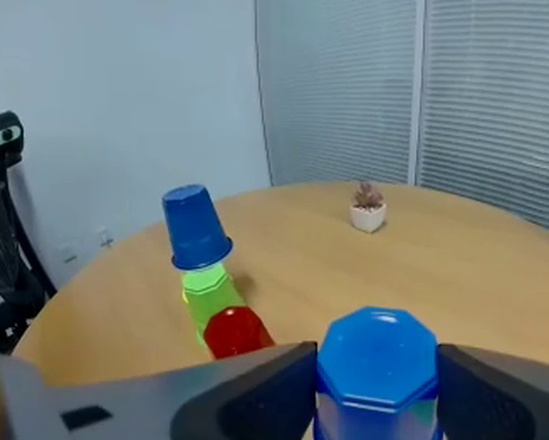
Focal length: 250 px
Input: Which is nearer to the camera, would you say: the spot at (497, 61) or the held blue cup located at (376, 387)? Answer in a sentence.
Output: Between the held blue cup located at (376, 387) and the spot at (497, 61), the nearer to the camera turns out to be the held blue cup located at (376, 387).
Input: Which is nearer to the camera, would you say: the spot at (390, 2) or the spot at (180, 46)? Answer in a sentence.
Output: Between the spot at (180, 46) and the spot at (390, 2), the nearer to the camera turns out to be the spot at (390, 2).
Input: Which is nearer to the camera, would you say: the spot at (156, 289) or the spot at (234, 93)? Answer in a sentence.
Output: Between the spot at (234, 93) and the spot at (156, 289), the nearer to the camera turns out to be the spot at (156, 289).
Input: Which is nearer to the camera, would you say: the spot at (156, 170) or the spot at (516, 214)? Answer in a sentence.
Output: Between the spot at (516, 214) and the spot at (156, 170), the nearer to the camera turns out to be the spot at (516, 214).
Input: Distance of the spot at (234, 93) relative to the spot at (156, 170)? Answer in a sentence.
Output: The estimated distance from the spot at (234, 93) to the spot at (156, 170) is 0.664 meters.
